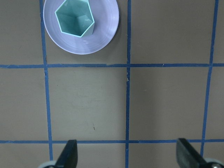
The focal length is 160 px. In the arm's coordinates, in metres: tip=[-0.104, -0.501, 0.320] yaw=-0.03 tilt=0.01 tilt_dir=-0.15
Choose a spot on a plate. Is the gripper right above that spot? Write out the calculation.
Plate: pixel (105, 29)
Going straight down, the gripper lands at: (116, 91)
Offset right in the picture ≈ -0.028 m
Offset up in the picture ≈ 0.176 m
Picture right, in the arm's axes = (cos(yaw), sin(yaw)) = (cos(-0.03), sin(-0.03)) = (1.000, -0.030)
Picture up, in the arm's axes = (-sin(yaw), cos(yaw)) = (0.030, 1.000)
Move = offset right * picture right + offset up * picture up = -0.028 * (1.000, -0.030) + 0.176 * (0.030, 1.000) = (-0.023, 0.177) m
Target = tip + move = (-0.104, -0.501) + (-0.023, 0.177) = (-0.127, -0.324) m
Length of the move = sqrt((-0.023)^2 + 0.177^2) = 0.178 m
Lined up (within 0.02 m)? 0.178 >= 0.02, so no
